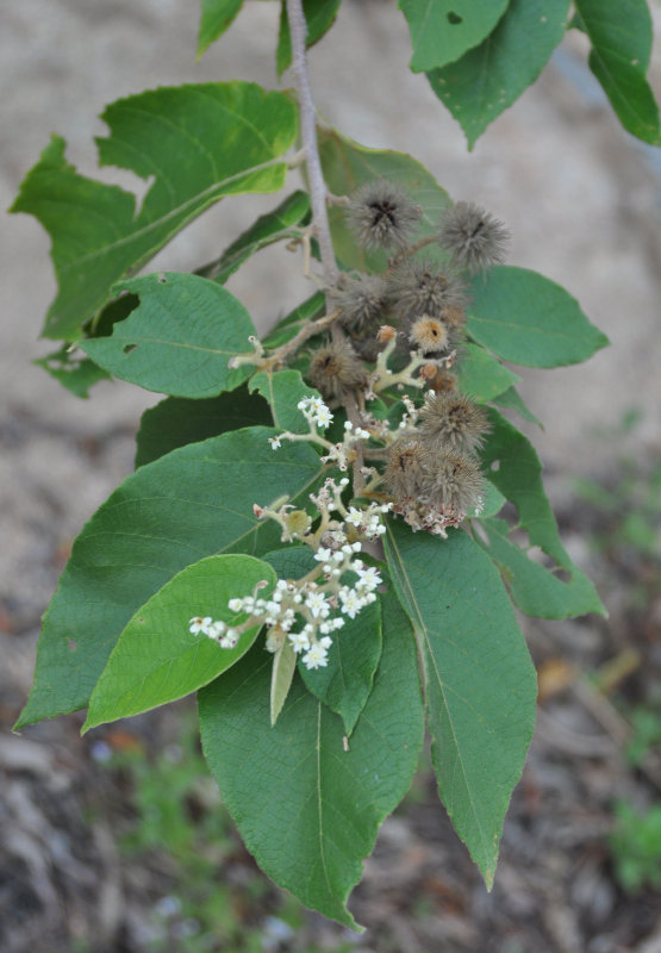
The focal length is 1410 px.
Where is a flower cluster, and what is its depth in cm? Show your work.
Location: (301, 606)
Edges: (194, 633), (378, 575)
Apparent span = √((378 − 194)² + (633 − 575)²) = 193 px
Actual span ≈ 4.6 cm
Depth = focal length × actual span / apparent span = 1410 × 4.6 / 193 = 33.6 cm
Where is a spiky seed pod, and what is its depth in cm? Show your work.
Location: (382, 216)
Edges: (354, 192), (409, 238)
Apparent span = √((409 − 354)² + (238 − 192)²) = 72 px
Actual span ≈ 2.1 cm
Depth = focal length × actual span / apparent span = 1410 × 2.1 / 72 = 41.1 cm
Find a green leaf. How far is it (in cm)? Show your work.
Location: (468, 680)
Edges: (443, 541), (490, 888)
Apparent span = √((490 − 443)² + (888 − 541)²) = 350 px
Actual span ≈ 8.8 cm
Depth = focal length × actual span / apparent span = 1410 × 8.8 / 350 = 35.5 cm
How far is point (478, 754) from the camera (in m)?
0.346
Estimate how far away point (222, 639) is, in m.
0.336
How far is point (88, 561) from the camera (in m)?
0.361
